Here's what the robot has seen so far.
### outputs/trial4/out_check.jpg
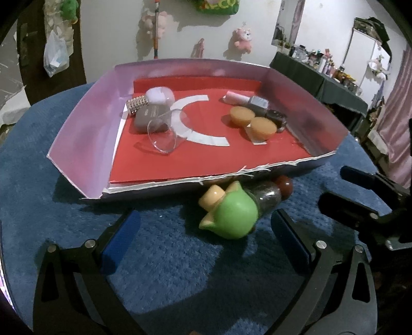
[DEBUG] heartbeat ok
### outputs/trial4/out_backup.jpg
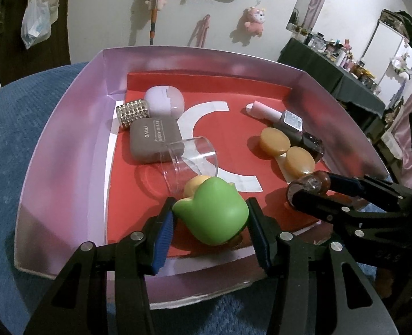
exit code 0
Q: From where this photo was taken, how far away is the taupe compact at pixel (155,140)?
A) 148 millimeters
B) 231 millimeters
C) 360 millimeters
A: A
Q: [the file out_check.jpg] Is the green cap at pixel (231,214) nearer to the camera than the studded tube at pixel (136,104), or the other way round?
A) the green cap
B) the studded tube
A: A
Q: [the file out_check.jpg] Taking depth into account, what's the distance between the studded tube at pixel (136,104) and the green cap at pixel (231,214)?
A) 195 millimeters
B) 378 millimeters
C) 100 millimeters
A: A
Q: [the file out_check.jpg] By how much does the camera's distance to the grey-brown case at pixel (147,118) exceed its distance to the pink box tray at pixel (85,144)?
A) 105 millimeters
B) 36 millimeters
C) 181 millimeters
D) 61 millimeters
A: D
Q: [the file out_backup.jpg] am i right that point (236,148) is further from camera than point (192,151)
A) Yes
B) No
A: A
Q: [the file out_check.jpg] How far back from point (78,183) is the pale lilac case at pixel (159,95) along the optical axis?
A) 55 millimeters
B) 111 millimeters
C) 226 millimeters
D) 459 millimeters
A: B
